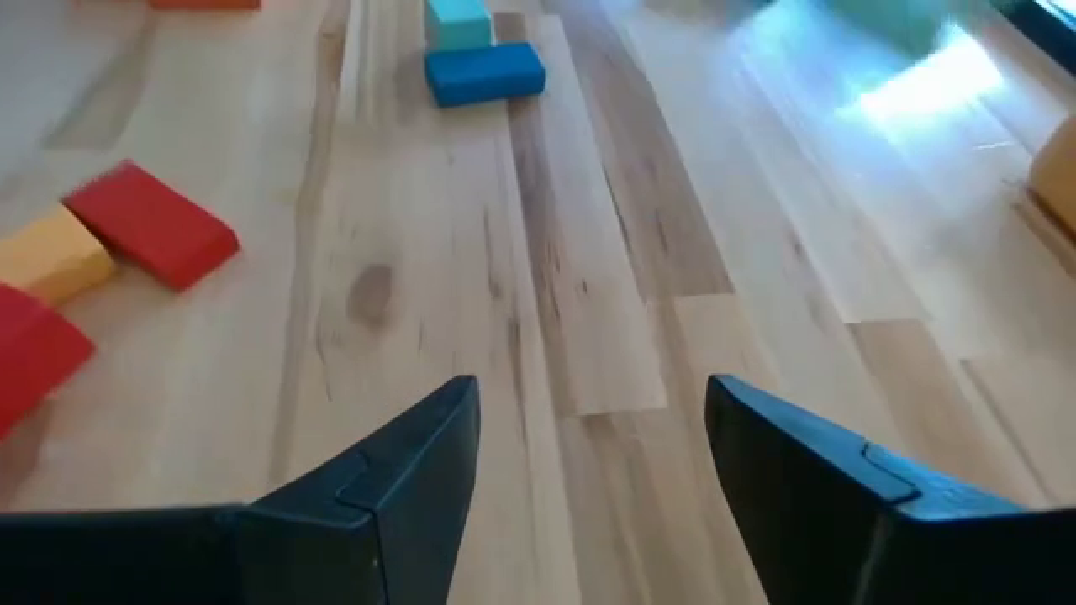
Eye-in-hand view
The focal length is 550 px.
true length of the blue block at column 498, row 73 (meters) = 0.061
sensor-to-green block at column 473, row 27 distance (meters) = 0.290
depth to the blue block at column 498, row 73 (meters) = 0.288
